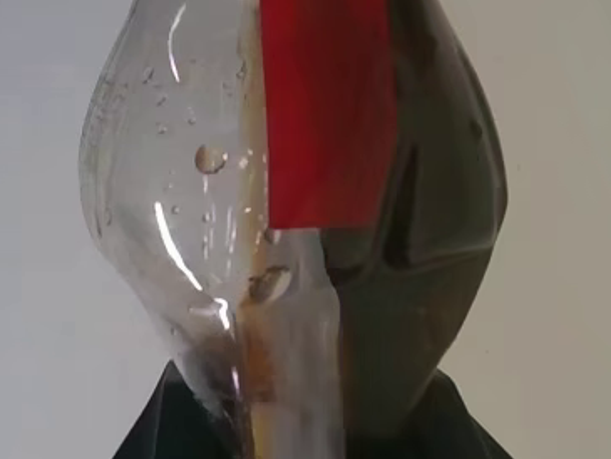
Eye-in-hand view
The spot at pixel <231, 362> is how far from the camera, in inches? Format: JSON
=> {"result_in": 2.5}
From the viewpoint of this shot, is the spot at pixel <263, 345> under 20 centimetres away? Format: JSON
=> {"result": true}
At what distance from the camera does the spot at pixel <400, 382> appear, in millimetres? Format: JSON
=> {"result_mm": 69}
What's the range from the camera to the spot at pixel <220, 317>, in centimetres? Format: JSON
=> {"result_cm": 6.4}
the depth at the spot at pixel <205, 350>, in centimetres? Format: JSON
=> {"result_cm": 6.6}
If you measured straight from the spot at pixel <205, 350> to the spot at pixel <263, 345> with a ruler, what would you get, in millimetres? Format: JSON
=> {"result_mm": 7}
